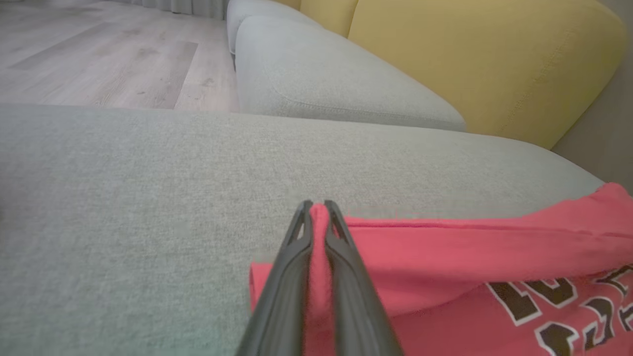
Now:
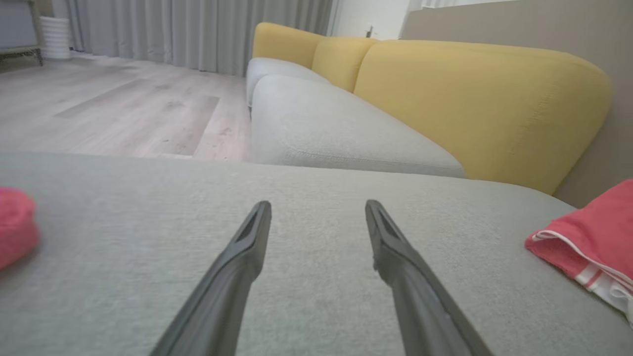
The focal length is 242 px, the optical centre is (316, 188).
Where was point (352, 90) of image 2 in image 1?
[346, 35]
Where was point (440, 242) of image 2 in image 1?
[464, 200]
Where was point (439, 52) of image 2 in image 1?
out of view
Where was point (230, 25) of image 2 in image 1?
out of view
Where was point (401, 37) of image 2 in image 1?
out of view
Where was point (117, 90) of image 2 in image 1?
[80, 36]
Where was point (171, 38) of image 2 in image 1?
out of view
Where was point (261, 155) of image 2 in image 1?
[252, 107]
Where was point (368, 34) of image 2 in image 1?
out of view
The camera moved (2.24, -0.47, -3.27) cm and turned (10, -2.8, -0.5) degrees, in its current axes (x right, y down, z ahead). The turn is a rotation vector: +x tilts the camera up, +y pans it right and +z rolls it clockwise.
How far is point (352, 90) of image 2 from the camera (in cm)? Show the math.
Match in image 1: (346, 35)
Lens distortion: small
Corrected for the turn = (346, 35) rotated by (-10, 2.8, 0.5) degrees = (356, 88)
Disparity in x = 356 - 352 = 4 px, too small to triangulate
Estimated depth: about 160.4 cm
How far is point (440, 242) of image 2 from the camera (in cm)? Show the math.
Match in image 1: (464, 200)
Lens distortion: small
Corrected for the turn = (464, 200) rotated by (-10, 2.8, 0.5) degrees = (485, 246)
Disparity in x = 485 - 440 = 45 px
Pixels from centre = 485 - 316 = 169 px
Depth = (focal length * move right - pixels from centre * move ahead) / disparity = (242 * 2.24 - 169 * (-3.27)) / 45 = (542.08 - (-552.63)) / 45 = 1094.71 / 45 = 24.3 cm
